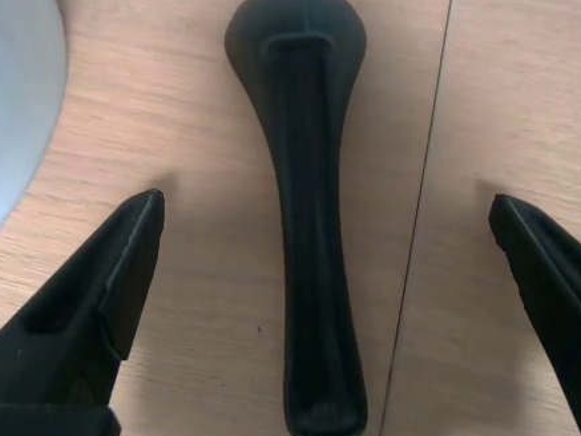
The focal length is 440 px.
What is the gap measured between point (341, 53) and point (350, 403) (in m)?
0.105

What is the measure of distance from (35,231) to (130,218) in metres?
0.055

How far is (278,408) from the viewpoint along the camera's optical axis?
0.421 feet

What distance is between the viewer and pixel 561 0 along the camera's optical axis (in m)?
0.155

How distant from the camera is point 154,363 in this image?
132 mm

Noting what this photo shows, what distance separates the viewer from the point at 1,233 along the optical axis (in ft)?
0.465

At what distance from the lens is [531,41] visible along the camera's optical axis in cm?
15.3

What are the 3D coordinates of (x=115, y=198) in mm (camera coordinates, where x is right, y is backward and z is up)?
(-58, -145, 6)

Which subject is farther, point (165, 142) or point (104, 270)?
point (165, 142)

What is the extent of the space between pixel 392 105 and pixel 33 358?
0.126m

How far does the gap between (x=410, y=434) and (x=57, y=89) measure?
6.20 inches

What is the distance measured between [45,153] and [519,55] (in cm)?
16.7

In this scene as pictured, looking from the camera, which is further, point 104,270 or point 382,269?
point 382,269

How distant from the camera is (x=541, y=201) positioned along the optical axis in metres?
0.143

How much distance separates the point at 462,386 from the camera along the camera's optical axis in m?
0.130

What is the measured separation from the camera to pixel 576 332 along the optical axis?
0.086m

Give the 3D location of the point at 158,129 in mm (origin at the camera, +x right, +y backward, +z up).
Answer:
(-45, -151, 30)

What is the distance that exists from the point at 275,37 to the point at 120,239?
3.11 inches

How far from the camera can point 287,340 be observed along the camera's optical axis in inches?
4.85

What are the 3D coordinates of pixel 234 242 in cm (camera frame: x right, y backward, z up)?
(-1.8, -14.4, -0.8)

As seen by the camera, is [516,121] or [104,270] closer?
[104,270]
